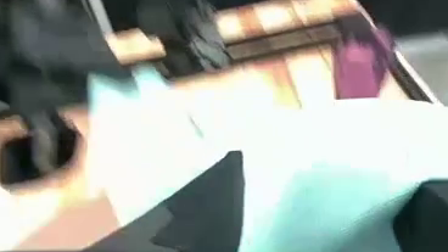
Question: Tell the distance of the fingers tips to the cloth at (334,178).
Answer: 2.2 centimeters away.

